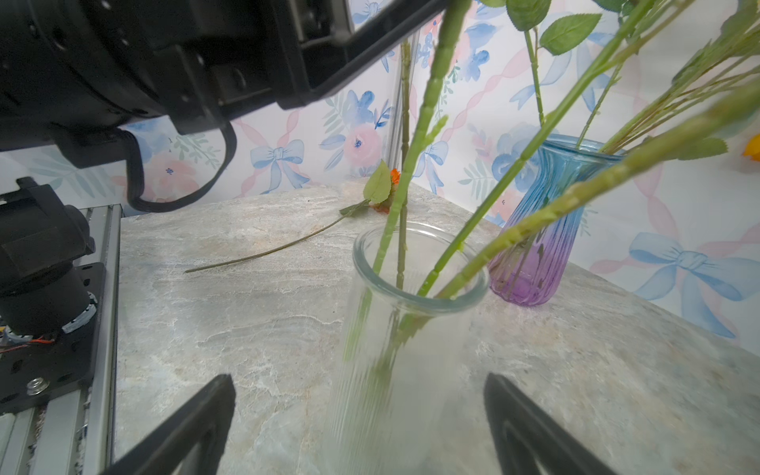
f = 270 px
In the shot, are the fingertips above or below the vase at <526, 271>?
below
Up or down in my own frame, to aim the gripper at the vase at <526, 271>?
down
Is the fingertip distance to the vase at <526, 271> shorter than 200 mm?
nope
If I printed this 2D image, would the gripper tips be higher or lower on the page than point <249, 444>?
higher
